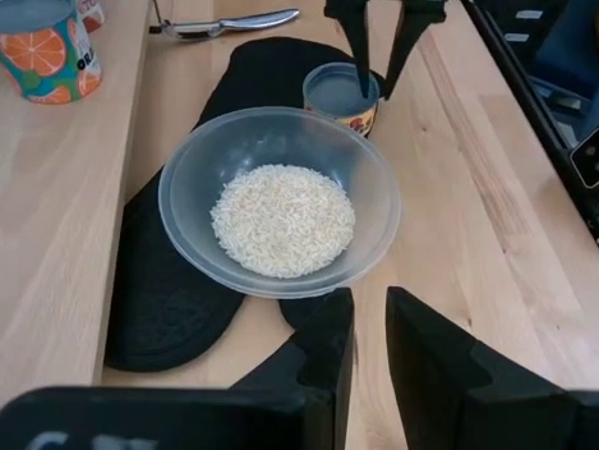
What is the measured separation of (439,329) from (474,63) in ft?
1.618

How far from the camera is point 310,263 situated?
285 millimetres

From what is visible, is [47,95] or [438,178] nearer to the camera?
[47,95]

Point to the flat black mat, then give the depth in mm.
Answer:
(171, 303), 275 mm

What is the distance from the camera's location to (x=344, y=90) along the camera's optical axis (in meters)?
0.358

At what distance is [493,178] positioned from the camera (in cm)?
37.9

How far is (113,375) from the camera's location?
25.7 centimetres

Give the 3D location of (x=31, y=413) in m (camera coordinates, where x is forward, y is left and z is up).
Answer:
(0.037, 0.023, -0.016)

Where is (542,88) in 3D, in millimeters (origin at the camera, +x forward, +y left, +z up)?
(1085, -664, 373)

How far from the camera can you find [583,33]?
3.796 ft

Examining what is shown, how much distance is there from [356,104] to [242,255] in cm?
16.3

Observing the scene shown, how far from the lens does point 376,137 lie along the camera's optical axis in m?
0.395

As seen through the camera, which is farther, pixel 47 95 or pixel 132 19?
pixel 132 19

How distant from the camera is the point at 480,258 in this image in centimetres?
32.9

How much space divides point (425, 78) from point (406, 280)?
258mm

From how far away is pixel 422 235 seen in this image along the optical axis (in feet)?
1.103

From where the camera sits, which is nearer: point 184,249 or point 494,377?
point 494,377

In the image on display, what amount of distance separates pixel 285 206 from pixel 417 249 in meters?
0.112
